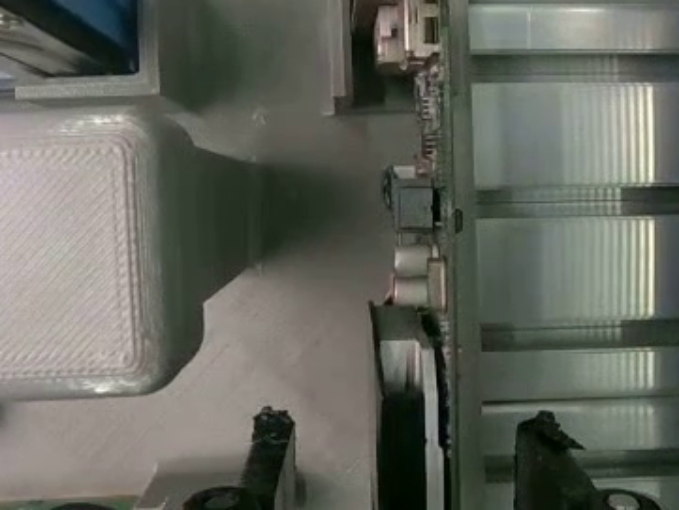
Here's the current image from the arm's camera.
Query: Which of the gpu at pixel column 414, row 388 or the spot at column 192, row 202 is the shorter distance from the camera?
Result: It looks like the spot at column 192, row 202 is nearer.
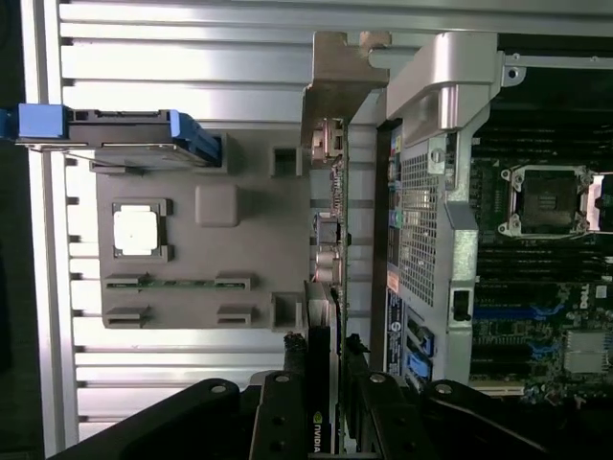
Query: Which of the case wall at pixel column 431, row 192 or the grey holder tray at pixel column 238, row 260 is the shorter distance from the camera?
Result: It looks like the case wall is nearer.
